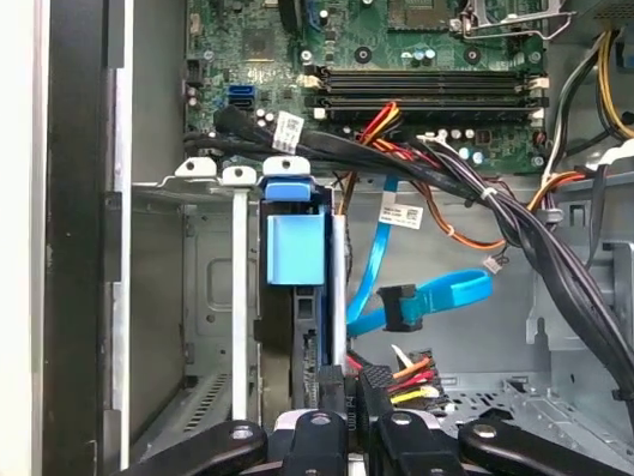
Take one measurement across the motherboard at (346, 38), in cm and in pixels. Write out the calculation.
Physical size: about 24.5 cm
Opposite edges: (187, 35), (544, 43)
Apparent size = sqrt((544 - 187)^2 + (43 - 35)^2) = 357 px
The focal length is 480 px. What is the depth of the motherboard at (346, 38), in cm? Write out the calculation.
Depth = focal length * physical size / apparent size = 480 * 24.5 / 357 = 32.9 cm
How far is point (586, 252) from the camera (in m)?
0.253
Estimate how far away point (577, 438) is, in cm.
24.0
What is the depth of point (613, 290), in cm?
31.5
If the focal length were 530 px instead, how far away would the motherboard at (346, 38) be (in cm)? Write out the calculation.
Depth = focal length * physical size / apparent size = 530 * 24.5 / 357 = 36.4 cm
